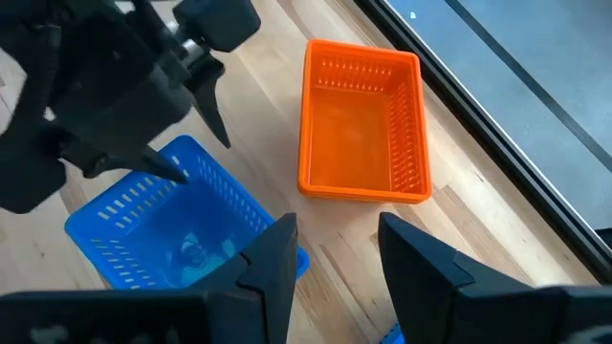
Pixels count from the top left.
The z-distance from the camera to the orange basket at (364,162) is 336 mm.
Side to side, the width of the orange basket at (364,162) is about 114 mm.
